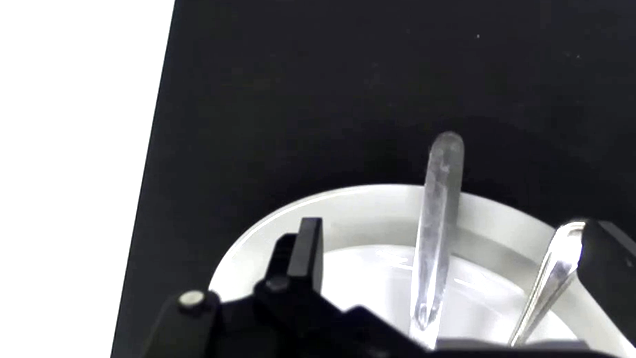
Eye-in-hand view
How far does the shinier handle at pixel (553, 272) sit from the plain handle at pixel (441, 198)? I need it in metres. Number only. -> 0.057
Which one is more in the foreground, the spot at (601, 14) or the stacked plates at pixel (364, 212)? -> spot at (601, 14)
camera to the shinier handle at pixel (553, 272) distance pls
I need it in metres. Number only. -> 0.207
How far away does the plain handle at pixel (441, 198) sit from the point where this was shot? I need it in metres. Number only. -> 0.215
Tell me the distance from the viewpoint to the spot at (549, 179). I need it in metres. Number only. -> 0.214
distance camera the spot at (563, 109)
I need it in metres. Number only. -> 0.200
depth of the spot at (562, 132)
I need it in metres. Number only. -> 0.204
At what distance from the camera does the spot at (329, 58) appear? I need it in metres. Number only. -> 0.229
